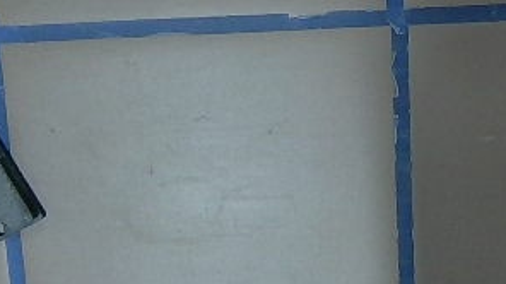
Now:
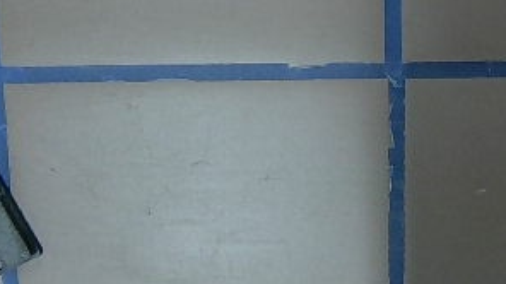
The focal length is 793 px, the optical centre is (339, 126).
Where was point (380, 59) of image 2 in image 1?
[382, 6]
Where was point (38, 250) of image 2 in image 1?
[41, 213]
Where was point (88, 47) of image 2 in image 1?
[83, 3]
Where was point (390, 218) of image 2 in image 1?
[397, 169]
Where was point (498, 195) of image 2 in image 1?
out of view
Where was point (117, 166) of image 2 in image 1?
[117, 125]
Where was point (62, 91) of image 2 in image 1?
[59, 49]
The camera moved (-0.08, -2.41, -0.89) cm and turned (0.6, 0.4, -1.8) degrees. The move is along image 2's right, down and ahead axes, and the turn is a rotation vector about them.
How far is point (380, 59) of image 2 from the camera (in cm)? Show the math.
Match in image 1: (382, 6)
Lens distortion: small
Without the rotation = (382, 6) rotated by (-0.6, -0.4, 1.8) degrees = (380, 16)
Disparity in y = 16 − 59 = -43 px
Pixels from centre = 16 − 126 = -110 px
Depth = (focal length × move down − pixels from centre × move ahead) ÷ disparity = (793 × (-2.41) − (-110) × (-0.89)) ÷ (-43) = (-1911.13 − 97.9) ÷ (-43) = -2009.03 ÷ (-43) = 46.7 cm
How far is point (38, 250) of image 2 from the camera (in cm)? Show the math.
Match in image 1: (41, 213)
Lens distortion: small
Without the rotation = (41, 213) rotated by (-0.6, -0.4, 1.8) degrees = (32, 212)
Disparity in y = 212 − 250 = -38 px
Pixels from centre = 212 − 126 = 86 px
Depth = (focal length × move down − pixels from centre × move ahead) ÷ disparity = (793 × (-2.41) − 86 × (-0.89)) ÷ (-38) = (-1911.13 − (-76.54)) ÷ (-38) = -1834.59 ÷ (-38) = 48.3 cm
